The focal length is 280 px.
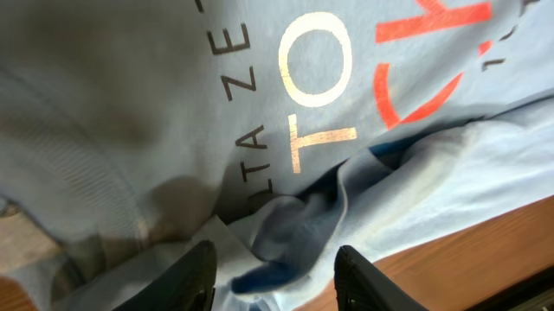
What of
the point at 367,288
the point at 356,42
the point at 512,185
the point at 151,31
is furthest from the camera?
the point at 512,185

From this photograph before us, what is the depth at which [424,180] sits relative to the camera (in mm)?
145

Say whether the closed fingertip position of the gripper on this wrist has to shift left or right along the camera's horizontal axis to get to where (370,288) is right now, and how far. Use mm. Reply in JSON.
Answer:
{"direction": "right", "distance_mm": 22}

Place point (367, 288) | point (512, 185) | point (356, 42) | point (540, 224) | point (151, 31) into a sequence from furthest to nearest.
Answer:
1. point (540, 224)
2. point (512, 185)
3. point (356, 42)
4. point (151, 31)
5. point (367, 288)

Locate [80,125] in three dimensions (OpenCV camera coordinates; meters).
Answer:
(-0.072, -0.011, 0.102)

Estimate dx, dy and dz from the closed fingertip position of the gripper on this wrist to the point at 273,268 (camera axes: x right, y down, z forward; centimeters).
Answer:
(-0.1, 2.4, 5.0)

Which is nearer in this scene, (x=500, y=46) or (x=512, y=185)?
(x=500, y=46)

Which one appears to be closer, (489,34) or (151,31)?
(151,31)

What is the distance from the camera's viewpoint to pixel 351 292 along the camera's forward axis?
7.8cm

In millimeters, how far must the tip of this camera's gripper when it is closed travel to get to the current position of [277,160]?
52

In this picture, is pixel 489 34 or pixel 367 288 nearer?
pixel 367 288

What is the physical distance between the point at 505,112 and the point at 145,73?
19.6 centimetres

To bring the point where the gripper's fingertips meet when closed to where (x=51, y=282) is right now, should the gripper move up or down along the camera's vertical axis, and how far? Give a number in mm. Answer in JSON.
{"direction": "down", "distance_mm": 27}

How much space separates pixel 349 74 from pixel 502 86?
9.9 centimetres

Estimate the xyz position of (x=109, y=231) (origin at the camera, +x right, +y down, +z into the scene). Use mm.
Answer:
(-78, 35, 129)

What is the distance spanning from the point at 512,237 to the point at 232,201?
0.286 m

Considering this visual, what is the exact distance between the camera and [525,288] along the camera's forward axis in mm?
349

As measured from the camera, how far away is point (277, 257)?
146mm

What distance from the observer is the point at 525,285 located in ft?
1.146

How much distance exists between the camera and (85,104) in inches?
3.88

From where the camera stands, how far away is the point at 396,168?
0.162 m

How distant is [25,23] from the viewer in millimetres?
83

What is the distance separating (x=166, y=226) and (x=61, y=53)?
0.085 meters

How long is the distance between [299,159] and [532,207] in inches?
9.73

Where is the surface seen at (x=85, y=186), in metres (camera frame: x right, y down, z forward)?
(-0.079, 0.012, 0.114)

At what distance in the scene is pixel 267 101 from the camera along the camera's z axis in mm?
119

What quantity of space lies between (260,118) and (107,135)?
0.196 feet
